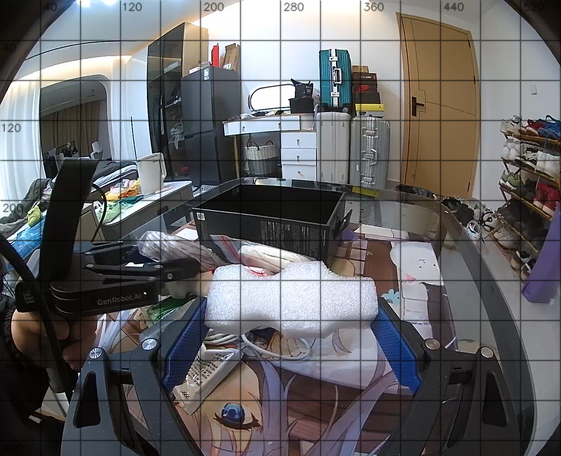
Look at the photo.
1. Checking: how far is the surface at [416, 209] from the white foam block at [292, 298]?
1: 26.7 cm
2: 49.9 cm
2: 49.9 cm
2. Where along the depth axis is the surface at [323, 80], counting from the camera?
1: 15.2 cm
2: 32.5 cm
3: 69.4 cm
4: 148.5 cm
4: 148.5 cm
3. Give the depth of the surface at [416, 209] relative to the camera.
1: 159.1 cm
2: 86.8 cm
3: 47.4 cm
3: 47.4 cm
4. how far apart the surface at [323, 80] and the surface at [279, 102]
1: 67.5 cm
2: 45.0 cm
1: 67.5 cm
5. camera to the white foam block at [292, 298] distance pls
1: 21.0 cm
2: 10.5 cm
2: 10.5 cm
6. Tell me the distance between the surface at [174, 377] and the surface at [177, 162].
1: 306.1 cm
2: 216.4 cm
1: 306.1 cm
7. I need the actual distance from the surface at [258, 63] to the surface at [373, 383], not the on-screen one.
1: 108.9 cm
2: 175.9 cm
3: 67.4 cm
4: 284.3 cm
4: 284.3 cm
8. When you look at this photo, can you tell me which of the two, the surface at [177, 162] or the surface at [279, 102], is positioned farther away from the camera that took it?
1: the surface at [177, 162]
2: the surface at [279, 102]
1: the surface at [177, 162]
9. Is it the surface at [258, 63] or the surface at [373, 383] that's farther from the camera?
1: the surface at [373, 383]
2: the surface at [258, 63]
2: the surface at [258, 63]
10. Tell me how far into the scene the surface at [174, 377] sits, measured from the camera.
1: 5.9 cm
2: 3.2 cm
1: 5.9 cm
